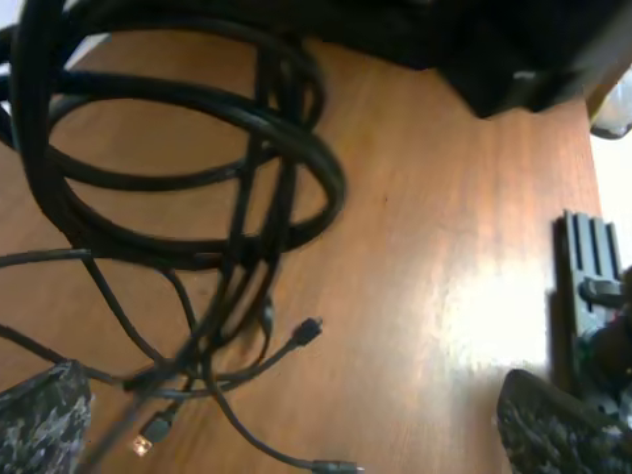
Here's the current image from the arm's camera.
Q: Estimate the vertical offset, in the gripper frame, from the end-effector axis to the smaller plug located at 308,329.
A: down by 8 inches
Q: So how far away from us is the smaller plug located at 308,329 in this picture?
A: 17 inches
